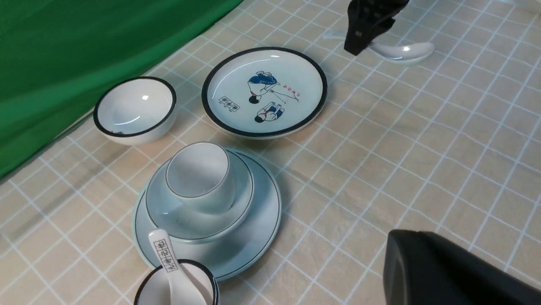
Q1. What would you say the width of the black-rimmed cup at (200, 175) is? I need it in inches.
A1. 3 in

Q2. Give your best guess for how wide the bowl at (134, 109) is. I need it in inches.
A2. 5 in

